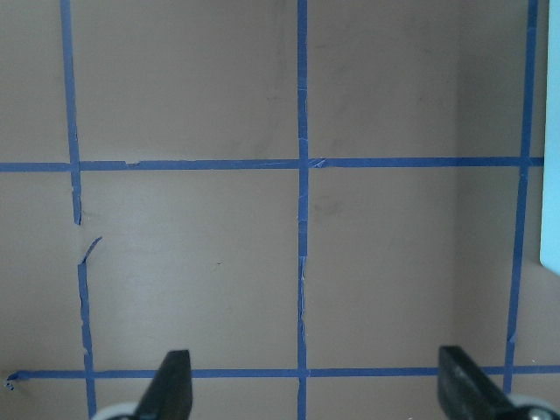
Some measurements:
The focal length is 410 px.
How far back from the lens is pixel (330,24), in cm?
41.8

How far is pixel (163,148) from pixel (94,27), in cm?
13.9

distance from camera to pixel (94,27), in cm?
41.7

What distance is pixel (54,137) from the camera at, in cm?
43.4

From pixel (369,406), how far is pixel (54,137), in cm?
46.7

